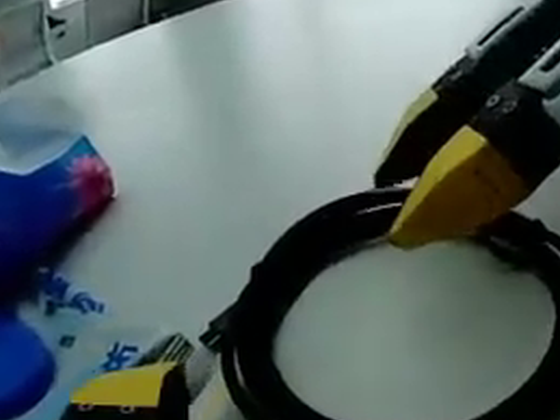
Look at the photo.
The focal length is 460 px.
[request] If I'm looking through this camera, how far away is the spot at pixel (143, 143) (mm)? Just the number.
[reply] 373
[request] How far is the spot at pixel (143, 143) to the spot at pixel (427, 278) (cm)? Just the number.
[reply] 27.5
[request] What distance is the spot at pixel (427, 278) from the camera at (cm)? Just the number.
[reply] 17.6
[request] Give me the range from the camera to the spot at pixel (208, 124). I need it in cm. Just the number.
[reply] 37.7
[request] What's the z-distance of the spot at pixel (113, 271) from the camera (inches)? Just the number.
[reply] 9.0
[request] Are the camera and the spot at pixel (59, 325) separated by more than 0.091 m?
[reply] yes
